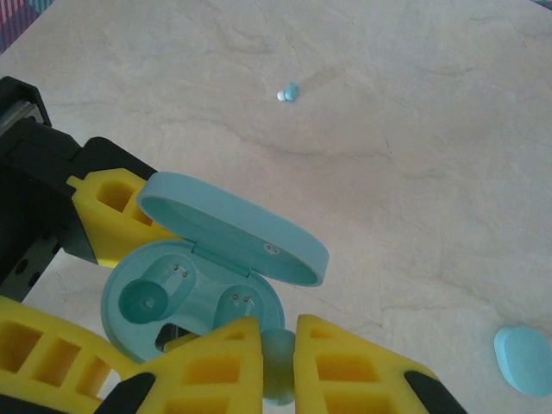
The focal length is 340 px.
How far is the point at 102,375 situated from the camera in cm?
9.7

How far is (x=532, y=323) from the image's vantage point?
0.333 meters

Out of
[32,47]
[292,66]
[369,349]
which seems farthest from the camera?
[32,47]

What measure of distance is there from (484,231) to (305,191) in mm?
195

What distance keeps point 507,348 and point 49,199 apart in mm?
378

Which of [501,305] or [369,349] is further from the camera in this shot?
[501,305]

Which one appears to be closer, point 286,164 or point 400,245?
point 400,245

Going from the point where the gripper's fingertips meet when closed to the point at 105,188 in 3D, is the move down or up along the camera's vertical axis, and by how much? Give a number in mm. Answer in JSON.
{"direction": "up", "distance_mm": 42}

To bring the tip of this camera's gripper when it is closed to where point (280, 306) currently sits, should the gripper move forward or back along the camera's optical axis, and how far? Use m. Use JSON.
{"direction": "forward", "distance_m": 0.022}

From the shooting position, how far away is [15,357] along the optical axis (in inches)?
3.48

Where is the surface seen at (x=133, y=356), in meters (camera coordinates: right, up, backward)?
(-0.041, -0.044, -0.100)

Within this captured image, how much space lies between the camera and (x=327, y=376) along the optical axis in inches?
2.68

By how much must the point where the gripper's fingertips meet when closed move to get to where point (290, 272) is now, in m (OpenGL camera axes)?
(0.005, 0.014, -0.021)

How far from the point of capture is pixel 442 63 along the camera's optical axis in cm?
40.6

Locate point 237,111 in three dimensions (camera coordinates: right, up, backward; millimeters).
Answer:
(-43, 121, -423)

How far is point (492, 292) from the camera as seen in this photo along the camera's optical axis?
1.125 feet

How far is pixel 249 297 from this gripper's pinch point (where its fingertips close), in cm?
2.3

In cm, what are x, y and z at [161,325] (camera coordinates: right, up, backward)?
(-3.4, -3.6, -10.4)

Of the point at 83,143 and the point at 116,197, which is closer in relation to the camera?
the point at 116,197

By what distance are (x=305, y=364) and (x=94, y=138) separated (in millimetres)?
101

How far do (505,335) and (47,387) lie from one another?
36.9 centimetres

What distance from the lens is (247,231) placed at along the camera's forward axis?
8.6cm

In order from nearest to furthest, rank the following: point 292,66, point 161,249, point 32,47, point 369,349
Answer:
point 369,349, point 161,249, point 292,66, point 32,47

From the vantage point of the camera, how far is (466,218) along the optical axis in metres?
0.362

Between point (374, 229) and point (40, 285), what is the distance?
396mm

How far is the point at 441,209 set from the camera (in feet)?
1.207

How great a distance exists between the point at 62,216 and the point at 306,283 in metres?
0.089
